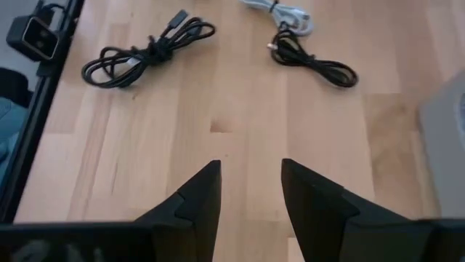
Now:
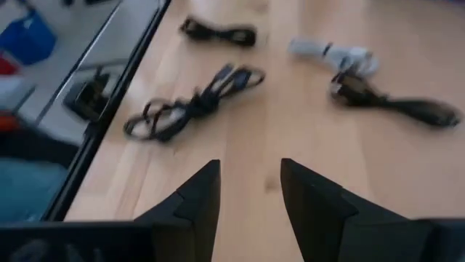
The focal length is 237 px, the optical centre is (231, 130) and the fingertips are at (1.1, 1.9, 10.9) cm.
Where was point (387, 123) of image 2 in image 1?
[309, 80]
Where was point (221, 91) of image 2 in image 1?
[175, 40]
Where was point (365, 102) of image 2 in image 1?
[294, 62]
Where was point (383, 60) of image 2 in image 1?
[319, 23]
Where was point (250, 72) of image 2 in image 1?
[202, 23]
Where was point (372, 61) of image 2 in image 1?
[308, 23]
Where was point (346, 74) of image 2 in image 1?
[284, 34]
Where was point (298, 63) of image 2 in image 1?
[247, 13]
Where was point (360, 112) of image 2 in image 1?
[291, 69]
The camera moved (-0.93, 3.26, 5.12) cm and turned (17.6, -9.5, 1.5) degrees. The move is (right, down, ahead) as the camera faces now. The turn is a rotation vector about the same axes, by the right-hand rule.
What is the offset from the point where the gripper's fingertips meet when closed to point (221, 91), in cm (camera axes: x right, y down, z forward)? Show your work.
Same point in image 1: (175, 40)
Lens distortion: small
Without the rotation = (175, 40) rotated by (-17.6, 9.5, -1.5) degrees = (217, 119)
Parallax in y = 119 - 91 = 28 px
Pixels from centre = 119 - 130 = -11 px
Depth = (focal length * move down - pixels from centre * move ahead) / parallax = (237 * 3.26 - (-11) * 5.12) / 28 = (772.62 - (-56.32)) / 28 = 828.94 / 28 = 29.6 cm
Right of the camera = (x - centre x) * depth / focal length = (221 - 231) * 29.6 / 237 = -1.2 cm
Down from the camera = (y - centre y) * depth / focal length = (91 - 130) * 29.6 / 237 = -4.9 cm
Offset = (right, down, depth) - fingertips = (-1.2, -4.9, 29.6) - (1.1, 1.9, 10.9) = (-2.3, -6.8, 18.7) cm
Between the fingers? no
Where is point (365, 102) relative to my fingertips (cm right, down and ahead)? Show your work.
Same point in image 1: (294, 62)
Lens distortion: small
Without the rotation = (294, 62) rotated by (-17.6, 9.5, -1.5) degrees = (334, 133)
Parallax in x = 334 - 365 = -31 px
Pixels from centre = 334 - 231 = 103 px
Depth = (focal length * move right - pixels from centre * move ahead) / parallax = (237 * (-0.93) - 103 * 5.12) / (-31) = (-220.41 - 527.36) / (-31) = -747.77 / (-31) = 24.1 cm
Right of the camera = (x - centre x) * depth / focal length = (365 - 231) * 24.1 / 237 = 13.6 cm
Down from the camera = (y - centre y) * depth / focal length = (102 - 130) * 24.1 / 237 = -2.8 cm
Offset = (right, down, depth) - fingertips = (13.6, -2.8, 24.1) - (1.1, 1.9, 10.9) = (12.5, -4.7, 13.2) cm
Between the fingers? no
